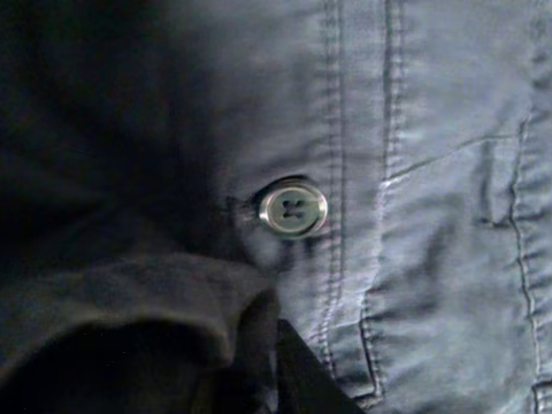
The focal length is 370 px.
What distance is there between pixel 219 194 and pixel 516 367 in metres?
0.147

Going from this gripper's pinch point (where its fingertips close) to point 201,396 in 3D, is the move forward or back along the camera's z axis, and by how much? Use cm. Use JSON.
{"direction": "back", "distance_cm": 3.6}

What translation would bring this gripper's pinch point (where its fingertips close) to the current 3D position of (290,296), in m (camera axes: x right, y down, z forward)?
(0.013, -0.007, 0.019)

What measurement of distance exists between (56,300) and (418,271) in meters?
0.118

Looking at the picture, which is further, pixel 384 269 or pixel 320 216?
pixel 384 269

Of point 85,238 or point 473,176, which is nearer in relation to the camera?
point 85,238

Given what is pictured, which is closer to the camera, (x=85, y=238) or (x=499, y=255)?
(x=85, y=238)

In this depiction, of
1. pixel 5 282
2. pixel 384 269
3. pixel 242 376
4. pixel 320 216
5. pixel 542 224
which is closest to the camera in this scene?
pixel 242 376

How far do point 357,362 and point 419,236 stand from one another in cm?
5.0

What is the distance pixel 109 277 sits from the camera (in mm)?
89

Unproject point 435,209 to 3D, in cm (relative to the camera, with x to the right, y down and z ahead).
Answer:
(5.7, 0.1, 14.0)

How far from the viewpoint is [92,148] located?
94 millimetres

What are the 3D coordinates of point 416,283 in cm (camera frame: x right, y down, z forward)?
(5.1, 2.8, 14.1)

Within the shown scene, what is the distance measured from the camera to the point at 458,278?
0.481 feet

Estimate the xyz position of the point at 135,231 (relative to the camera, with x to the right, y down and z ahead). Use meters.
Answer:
(-0.039, 0.007, 0.100)

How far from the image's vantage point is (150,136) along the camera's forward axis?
0.097 meters

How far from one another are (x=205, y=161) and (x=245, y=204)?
1.6cm

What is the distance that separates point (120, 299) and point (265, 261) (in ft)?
0.140

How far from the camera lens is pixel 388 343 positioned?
0.450 ft

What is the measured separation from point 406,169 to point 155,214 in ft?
0.264

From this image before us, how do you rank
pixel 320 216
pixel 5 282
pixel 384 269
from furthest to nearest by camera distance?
pixel 384 269, pixel 320 216, pixel 5 282

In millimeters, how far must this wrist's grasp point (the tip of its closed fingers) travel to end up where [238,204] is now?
36

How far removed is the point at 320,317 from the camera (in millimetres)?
122

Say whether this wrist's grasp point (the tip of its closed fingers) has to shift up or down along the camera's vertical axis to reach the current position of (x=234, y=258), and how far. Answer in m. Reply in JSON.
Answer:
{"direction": "up", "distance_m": 0.019}

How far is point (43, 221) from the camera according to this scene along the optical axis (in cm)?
9.3

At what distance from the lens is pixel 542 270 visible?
159 mm

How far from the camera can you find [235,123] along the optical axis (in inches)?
3.84
